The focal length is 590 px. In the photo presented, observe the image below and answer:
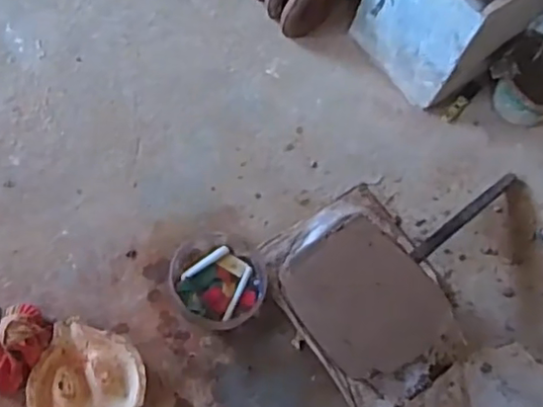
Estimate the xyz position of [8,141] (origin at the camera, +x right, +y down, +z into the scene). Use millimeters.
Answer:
(-734, -172, 1559)

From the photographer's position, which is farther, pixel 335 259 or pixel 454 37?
pixel 454 37

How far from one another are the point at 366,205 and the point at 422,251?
217mm

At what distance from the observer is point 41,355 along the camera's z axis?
1.33 metres

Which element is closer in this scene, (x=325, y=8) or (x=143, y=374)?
(x=143, y=374)

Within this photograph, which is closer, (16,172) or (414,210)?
(16,172)

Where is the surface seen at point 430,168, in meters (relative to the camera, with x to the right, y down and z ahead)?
(0.435, -0.098, 1.771)

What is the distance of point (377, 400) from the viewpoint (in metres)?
1.47

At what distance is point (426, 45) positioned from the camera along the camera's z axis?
5.613 ft

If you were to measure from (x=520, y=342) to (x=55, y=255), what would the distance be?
1200mm

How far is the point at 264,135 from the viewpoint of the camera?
1.75 metres

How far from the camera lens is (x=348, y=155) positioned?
174.7cm

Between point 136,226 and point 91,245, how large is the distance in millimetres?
131

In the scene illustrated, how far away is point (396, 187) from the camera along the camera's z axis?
173.2cm

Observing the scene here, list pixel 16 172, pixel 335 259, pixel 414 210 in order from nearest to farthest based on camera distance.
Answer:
pixel 335 259
pixel 16 172
pixel 414 210

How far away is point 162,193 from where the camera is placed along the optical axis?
1.61 metres

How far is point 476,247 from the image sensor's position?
1.69 metres

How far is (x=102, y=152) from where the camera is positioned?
5.270ft

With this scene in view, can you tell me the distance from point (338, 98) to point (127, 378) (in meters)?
0.99

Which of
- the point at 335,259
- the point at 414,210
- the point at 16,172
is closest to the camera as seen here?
the point at 335,259

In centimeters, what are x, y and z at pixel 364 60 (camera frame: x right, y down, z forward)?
(26.9, -43.4, 187.9)

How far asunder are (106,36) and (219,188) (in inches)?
23.21

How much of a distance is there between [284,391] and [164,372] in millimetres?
293
